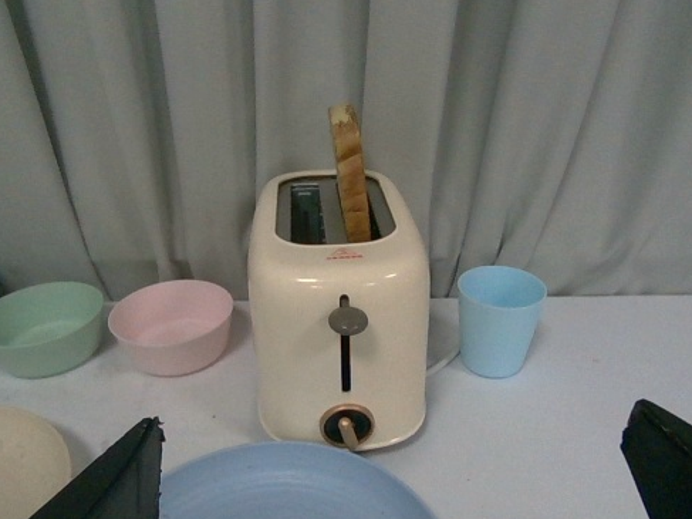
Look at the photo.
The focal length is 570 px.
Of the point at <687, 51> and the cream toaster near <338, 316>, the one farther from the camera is the point at <687, 51>.
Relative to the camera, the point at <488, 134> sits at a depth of 21.2in.
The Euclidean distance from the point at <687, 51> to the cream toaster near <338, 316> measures 15.8in.
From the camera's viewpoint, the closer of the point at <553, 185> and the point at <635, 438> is the point at <635, 438>.
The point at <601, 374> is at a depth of 20.6in.
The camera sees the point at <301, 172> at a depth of 21.3in.
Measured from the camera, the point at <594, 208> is 22.7in away.
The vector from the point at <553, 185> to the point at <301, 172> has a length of 9.5in.
